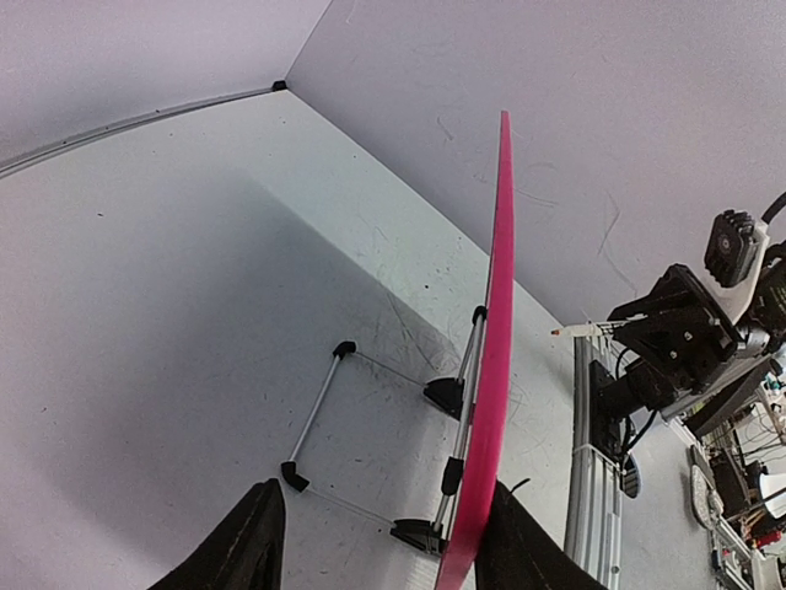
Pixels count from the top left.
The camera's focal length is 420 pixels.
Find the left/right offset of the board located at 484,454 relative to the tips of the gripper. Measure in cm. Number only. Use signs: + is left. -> -2.1
